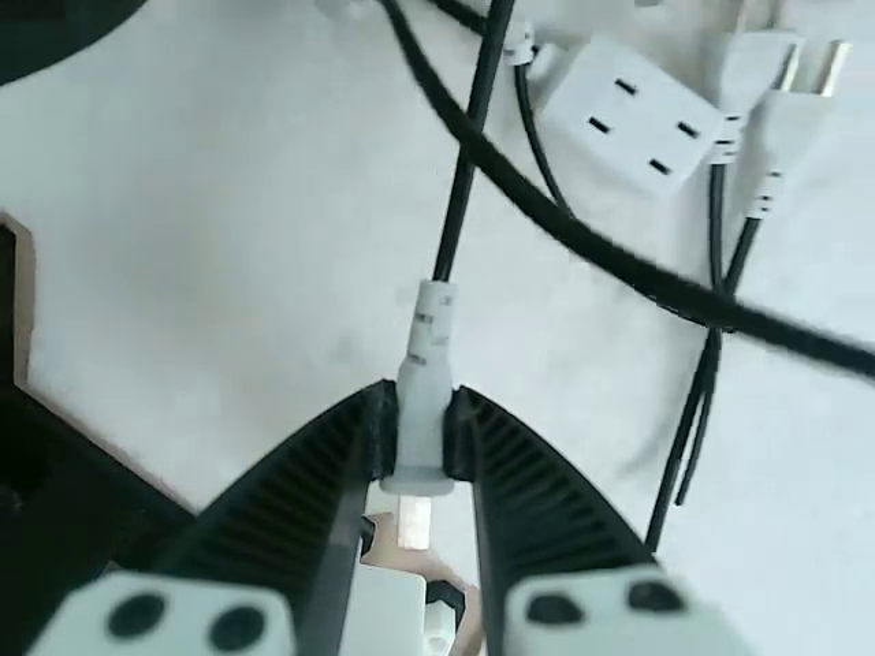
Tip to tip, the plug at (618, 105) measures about five centimetres.
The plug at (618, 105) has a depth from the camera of seventeen centimetres.
